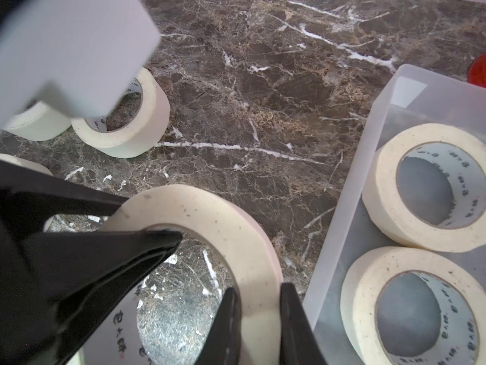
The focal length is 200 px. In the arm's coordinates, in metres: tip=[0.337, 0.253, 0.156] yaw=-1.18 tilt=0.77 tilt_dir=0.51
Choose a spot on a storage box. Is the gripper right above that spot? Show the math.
Storage box: at (467, 104)
Spot straight below the gripper: (253, 299)
Error right in the picture ~ 0.211 m
Error up in the picture ~ 0.158 m
Picture right, in the arm's axes = (cos(yaw), sin(yaw)) = (cos(-1.18), sin(-1.18)) = (0.381, -0.925)
Picture up, in the arm's axes = (-sin(yaw), cos(yaw)) = (0.925, 0.381)
Move = error right * picture right + error up * picture up = 0.211 * (0.381, -0.925) + 0.158 * (0.925, 0.381) = (0.227, -0.135) m
Target = tip + move = (0.337, 0.253) + (0.227, -0.135) = (0.564, 0.118) m
Distance to move = sqrt(0.227**2 + (-0.135)**2) = 0.264 m
Lined up (within 0.02 m)? 0.264 >= 0.02, so no
